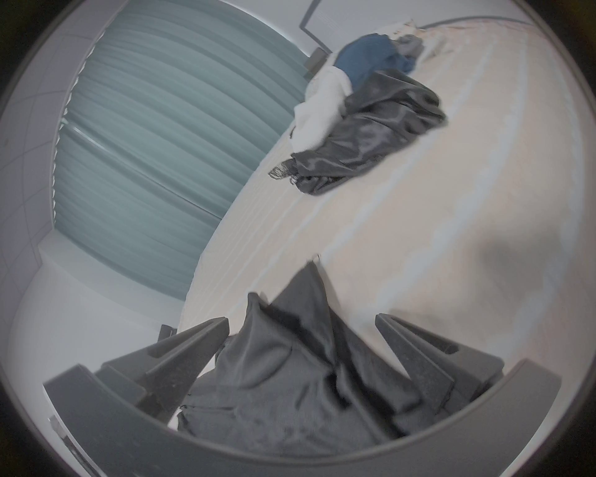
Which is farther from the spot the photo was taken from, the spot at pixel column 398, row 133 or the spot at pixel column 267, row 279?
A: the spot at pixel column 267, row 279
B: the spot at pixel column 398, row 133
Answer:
A
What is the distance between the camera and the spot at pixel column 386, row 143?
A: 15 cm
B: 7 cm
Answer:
A
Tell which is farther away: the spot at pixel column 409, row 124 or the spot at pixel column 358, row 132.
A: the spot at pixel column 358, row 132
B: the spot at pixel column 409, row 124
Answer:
A
